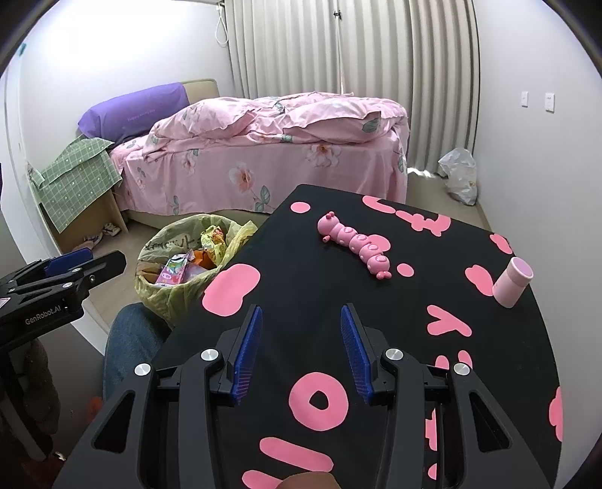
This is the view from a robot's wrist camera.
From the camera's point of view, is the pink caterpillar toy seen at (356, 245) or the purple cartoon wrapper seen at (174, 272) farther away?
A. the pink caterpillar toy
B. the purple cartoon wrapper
B
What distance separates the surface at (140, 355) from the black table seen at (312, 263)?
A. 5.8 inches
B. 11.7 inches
B
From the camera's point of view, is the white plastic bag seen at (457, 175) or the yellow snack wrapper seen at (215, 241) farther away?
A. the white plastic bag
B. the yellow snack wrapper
A
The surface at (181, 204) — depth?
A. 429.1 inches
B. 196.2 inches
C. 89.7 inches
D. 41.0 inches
D
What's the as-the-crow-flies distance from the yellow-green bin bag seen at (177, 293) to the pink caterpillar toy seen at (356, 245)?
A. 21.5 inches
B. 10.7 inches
B
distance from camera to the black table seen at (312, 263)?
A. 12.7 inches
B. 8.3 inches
A
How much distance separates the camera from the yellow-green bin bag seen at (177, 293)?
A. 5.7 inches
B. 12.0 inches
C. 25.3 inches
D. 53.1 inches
B
